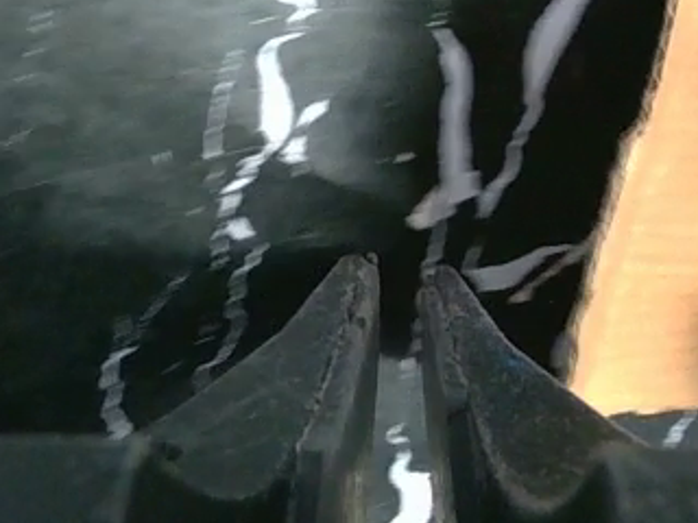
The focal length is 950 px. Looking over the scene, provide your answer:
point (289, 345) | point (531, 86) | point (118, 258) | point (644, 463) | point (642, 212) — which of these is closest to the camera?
point (644, 463)

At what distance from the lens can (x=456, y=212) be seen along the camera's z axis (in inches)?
6.19

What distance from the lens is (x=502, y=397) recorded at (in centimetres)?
9.1

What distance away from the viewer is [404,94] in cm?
14.5

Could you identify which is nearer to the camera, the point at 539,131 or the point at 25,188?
the point at 25,188

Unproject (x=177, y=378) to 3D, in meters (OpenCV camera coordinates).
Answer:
(-0.025, 0.017, 0.145)

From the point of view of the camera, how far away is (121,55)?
0.124 m

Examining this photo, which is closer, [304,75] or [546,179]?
[304,75]

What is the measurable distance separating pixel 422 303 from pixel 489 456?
65mm

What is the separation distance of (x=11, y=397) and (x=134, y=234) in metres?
0.028

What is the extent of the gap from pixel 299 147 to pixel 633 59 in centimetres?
6.5

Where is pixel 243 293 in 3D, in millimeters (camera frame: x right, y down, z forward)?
(-16, 4, 145)

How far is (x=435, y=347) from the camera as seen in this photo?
0.371 feet

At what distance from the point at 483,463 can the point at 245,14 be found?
7.9cm

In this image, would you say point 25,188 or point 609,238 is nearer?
point 25,188

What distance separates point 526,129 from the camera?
15.8 centimetres

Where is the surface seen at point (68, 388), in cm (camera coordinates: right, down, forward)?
(-3.9, 1.8, 13.8)

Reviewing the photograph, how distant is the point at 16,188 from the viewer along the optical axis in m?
0.125

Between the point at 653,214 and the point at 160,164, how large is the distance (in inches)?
3.76

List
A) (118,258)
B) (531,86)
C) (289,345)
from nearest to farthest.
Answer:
(289,345), (118,258), (531,86)

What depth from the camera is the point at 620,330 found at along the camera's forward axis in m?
0.183

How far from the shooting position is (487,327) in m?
0.113
